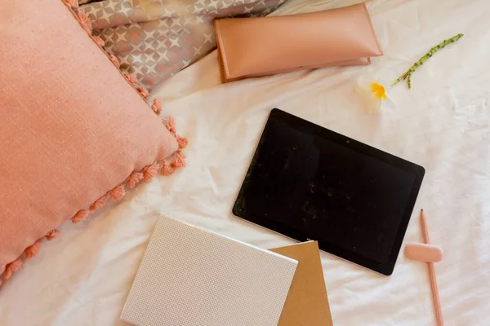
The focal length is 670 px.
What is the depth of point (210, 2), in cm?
96.6
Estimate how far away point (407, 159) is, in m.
1.008
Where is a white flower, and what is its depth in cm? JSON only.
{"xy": [372, 93], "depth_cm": 100.8}
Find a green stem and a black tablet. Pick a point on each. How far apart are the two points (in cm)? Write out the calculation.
Green stem: at (425, 59), depth ≈ 102.4 cm
Black tablet: at (329, 191), depth ≈ 97.6 cm
Gap across the image ≈ 25.2 cm
Depth gap = 102.4 - 97.6 = 4.8 cm
Distance = sqrt(gap across the image^2 + depth gap^2) = sqrt(25.2^2 + 4.8^2) = 25.7 cm
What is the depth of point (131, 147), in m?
0.884
